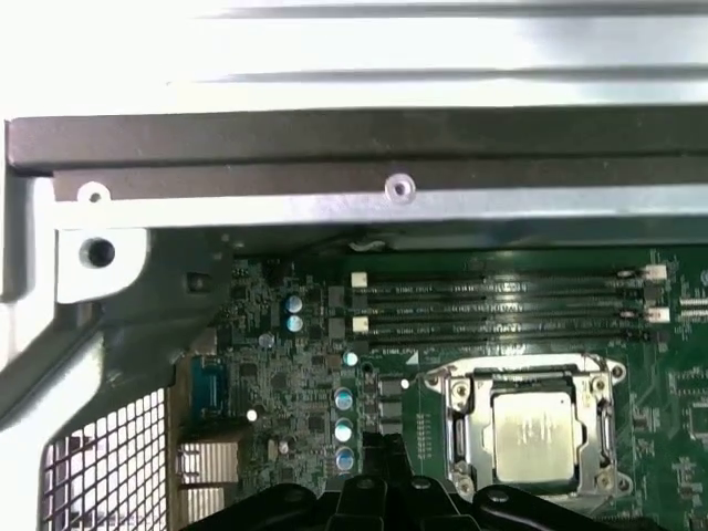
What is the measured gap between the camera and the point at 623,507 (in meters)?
0.216

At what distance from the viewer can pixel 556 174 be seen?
7.3 cm

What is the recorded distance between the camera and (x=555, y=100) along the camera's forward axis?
250 millimetres

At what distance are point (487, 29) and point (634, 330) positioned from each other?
0.184m

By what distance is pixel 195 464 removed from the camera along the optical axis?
0.184 metres

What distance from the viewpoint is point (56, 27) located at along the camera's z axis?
247 millimetres

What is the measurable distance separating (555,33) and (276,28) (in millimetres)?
163

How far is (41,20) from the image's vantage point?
9.70 inches

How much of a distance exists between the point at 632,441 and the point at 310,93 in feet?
0.825

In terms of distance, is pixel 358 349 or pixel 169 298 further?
pixel 358 349

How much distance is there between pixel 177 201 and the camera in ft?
0.233

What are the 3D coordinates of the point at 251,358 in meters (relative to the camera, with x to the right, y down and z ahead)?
(-0.051, 0.044, 0.217)

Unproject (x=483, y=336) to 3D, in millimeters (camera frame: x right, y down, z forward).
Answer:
(65, 33, 218)

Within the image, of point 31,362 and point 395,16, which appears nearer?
point 31,362

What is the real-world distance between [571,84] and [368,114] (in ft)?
0.765

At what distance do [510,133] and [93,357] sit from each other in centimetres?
8.7

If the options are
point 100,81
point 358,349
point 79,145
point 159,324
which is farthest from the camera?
point 100,81

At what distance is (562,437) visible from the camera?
0.210m

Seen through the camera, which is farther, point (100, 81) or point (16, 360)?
point (100, 81)

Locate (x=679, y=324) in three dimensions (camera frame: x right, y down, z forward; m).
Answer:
(0.168, 0.028, 0.223)

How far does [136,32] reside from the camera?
9.77 inches

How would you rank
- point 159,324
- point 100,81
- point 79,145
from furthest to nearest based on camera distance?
point 100,81
point 159,324
point 79,145

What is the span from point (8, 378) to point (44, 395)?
1.1 cm
